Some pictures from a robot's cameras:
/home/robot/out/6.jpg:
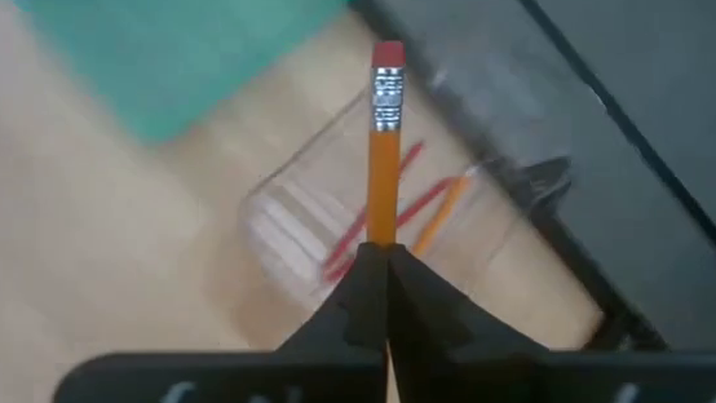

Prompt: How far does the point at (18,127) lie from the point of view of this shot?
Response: 0.302 m

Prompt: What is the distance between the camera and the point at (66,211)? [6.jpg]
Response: 0.305 m

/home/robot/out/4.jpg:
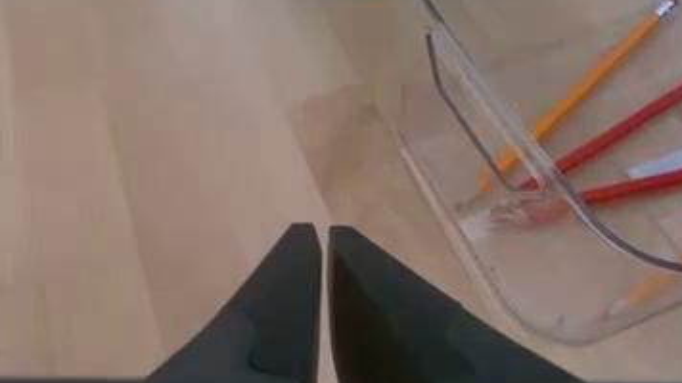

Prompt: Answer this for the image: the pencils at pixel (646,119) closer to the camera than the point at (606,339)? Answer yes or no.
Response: no

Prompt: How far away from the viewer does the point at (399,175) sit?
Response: 0.311 m

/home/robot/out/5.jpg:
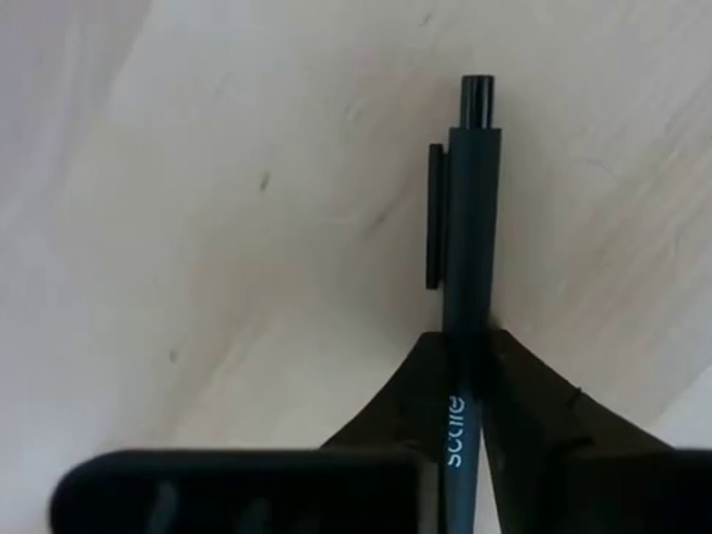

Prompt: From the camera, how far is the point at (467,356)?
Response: 0.088 m

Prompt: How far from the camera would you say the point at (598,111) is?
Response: 0.082 m

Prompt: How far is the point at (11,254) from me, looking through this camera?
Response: 0.103 m

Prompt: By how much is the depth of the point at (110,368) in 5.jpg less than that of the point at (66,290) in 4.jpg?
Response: 0.164 m

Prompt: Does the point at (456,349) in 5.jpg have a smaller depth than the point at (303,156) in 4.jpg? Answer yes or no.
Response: yes

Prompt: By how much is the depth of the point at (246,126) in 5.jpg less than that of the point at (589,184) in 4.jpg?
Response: 0.224 m

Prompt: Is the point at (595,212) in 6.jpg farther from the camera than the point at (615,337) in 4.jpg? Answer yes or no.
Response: yes

